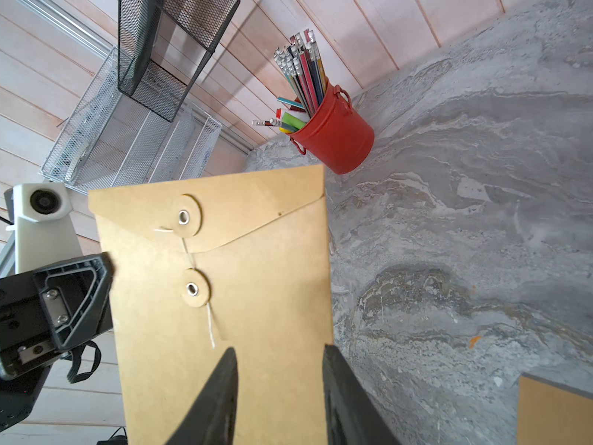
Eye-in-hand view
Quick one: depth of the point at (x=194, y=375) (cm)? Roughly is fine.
16 cm
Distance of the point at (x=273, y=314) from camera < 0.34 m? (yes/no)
Yes
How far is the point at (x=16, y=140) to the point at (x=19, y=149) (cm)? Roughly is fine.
2 cm
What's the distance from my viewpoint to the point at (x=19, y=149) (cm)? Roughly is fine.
55 cm
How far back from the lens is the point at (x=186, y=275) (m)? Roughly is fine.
0.15 m
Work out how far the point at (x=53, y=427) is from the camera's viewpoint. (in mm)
588 mm
